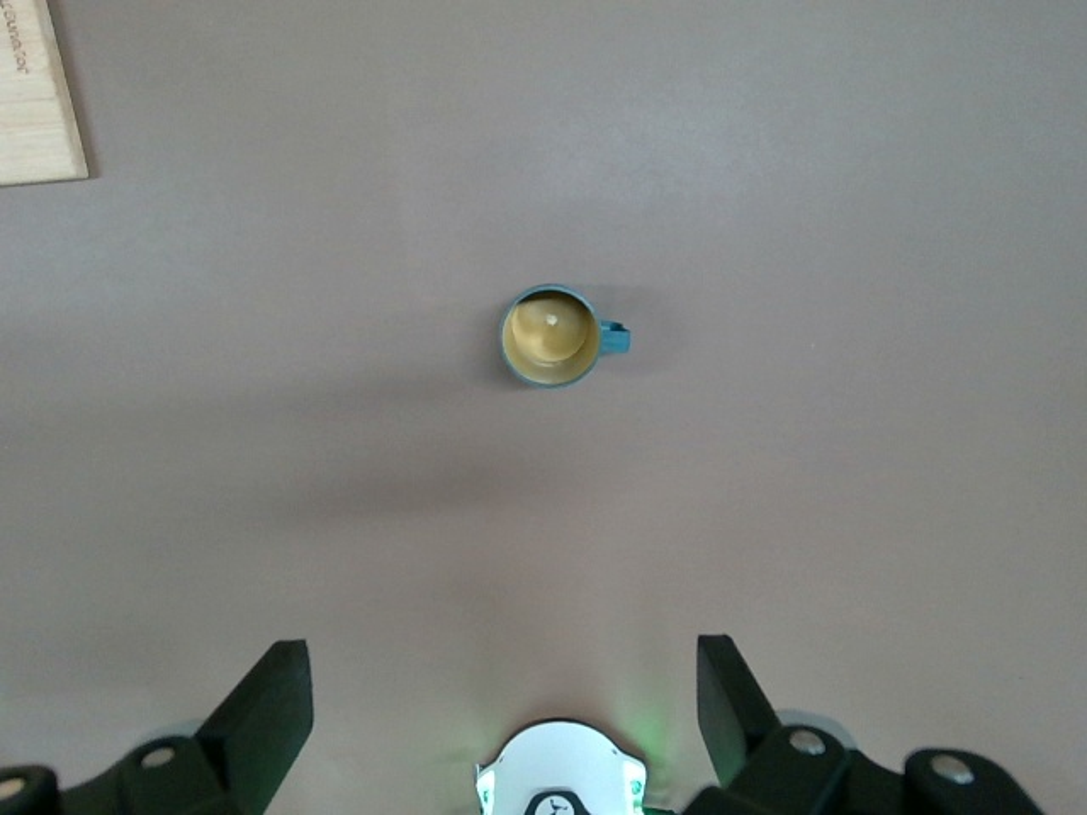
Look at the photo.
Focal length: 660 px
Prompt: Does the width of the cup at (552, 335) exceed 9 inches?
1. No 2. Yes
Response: 1.

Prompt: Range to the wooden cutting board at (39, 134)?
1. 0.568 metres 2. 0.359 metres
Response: 1.

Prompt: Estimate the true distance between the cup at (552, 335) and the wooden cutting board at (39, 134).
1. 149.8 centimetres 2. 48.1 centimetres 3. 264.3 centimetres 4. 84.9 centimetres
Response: 2.

